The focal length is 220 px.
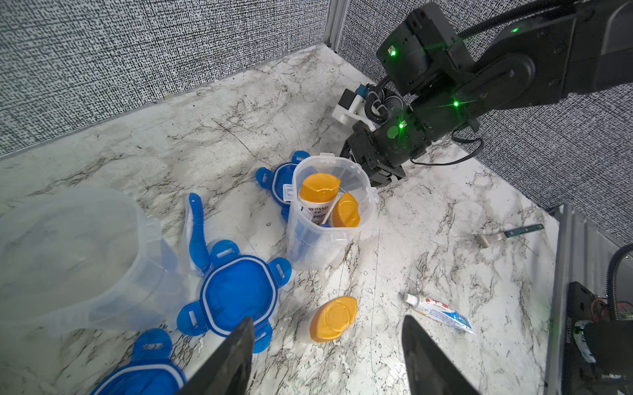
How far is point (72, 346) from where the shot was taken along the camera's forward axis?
20.8cm

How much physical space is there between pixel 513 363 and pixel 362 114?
16.29 inches

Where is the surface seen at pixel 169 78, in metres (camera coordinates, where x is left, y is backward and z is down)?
(0.271, -0.390, -0.202)

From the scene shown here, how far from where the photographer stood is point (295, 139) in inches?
15.76

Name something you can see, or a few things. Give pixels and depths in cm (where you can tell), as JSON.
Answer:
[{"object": "standing orange-capped bottle", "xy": [333, 317], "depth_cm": 16.6}, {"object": "clear jar", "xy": [329, 212]}]

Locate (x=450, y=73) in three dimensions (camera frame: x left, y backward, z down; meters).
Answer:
(-0.118, -0.207, -0.112)

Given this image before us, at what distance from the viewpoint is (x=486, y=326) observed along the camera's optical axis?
1.050ft

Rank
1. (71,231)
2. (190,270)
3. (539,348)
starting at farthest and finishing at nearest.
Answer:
1. (539,348)
2. (190,270)
3. (71,231)

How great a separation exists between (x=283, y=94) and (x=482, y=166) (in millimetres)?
465

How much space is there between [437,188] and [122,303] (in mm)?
465

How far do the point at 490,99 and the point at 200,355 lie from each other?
0.362 m

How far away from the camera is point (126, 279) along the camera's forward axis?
13.1cm

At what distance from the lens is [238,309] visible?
0.253m

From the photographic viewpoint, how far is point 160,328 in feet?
0.734

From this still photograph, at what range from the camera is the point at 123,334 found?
0.220 meters

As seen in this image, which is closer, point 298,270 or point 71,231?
point 71,231

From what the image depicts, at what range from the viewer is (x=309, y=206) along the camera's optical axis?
0.224 metres

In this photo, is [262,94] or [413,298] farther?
[262,94]
